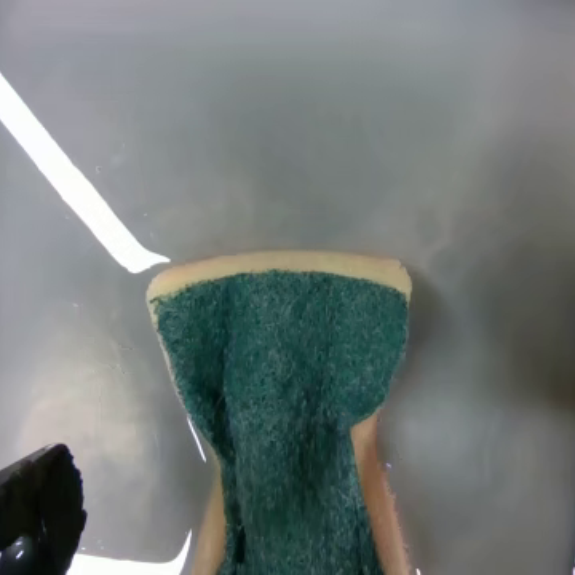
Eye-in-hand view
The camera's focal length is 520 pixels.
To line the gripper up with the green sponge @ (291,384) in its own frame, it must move 0.8 cm up.
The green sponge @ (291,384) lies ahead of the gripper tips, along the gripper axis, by 1.6 cm.
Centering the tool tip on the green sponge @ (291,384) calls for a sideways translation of 0.9 cm left.
